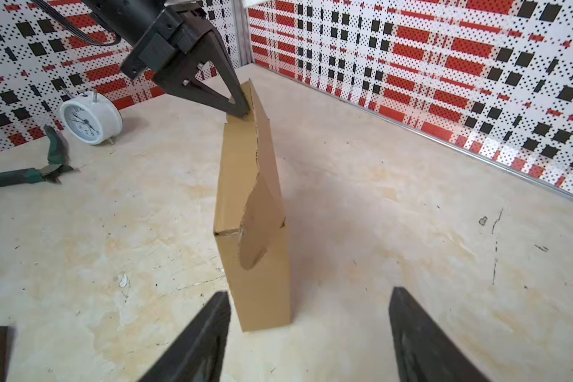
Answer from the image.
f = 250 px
Q: Before grasping the cardboard at <249, 222>, should you move the gripper right? Reply YES or NO.
A: NO.
Q: depth from camera for the cardboard at <249, 222>
Measure in centimeters. Number only.
A: 14.8
